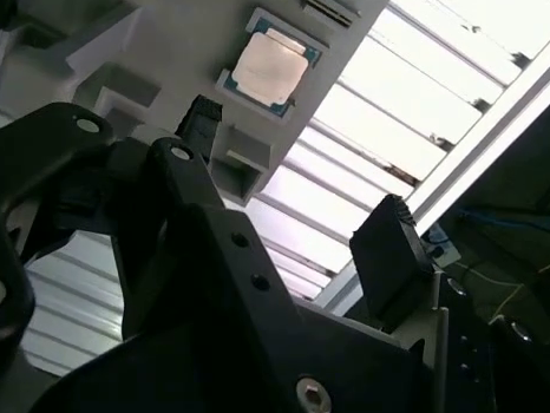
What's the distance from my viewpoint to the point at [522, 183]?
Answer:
50.8 inches
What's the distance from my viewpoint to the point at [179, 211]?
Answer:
3.6 inches
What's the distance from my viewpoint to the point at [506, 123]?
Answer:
14.1 inches
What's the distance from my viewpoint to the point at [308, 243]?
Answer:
16.8 inches
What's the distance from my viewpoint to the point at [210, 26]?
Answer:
12.5 inches
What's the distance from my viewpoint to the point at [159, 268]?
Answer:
3.7 inches
